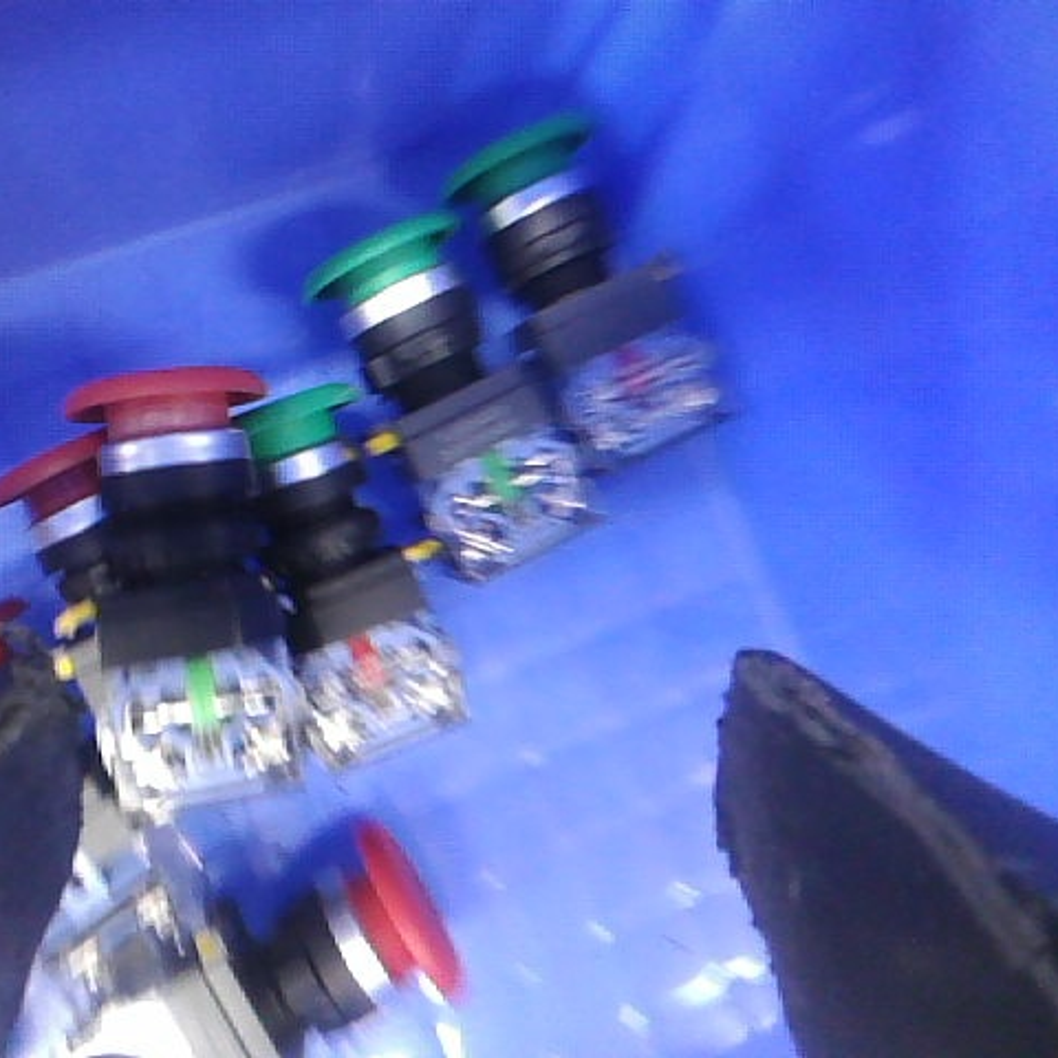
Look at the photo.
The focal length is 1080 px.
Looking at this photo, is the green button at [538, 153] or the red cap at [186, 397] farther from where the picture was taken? the green button
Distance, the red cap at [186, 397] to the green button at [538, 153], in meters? 0.10 meters
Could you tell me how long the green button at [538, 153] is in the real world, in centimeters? 3 centimeters
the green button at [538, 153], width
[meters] 0.01 meters
